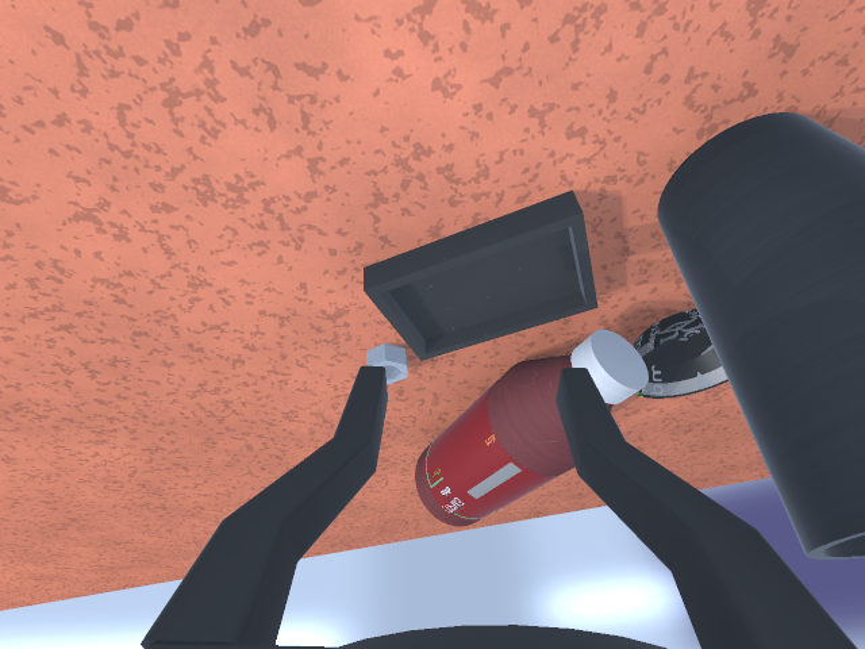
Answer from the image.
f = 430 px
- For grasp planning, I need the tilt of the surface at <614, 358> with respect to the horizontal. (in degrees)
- around 90°
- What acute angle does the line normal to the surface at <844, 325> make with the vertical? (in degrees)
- around 84°
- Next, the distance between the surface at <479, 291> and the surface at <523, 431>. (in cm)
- around 6.9 cm
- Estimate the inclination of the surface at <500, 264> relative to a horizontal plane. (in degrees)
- around 0°
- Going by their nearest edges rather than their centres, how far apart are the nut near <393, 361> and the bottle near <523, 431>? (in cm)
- around 4.2 cm
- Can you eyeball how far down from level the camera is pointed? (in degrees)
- around 38°
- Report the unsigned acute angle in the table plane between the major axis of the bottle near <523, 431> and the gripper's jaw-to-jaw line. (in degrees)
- around 64°
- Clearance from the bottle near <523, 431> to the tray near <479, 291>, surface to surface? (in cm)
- around 1.1 cm
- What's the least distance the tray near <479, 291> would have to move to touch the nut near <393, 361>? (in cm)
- around 0.9 cm
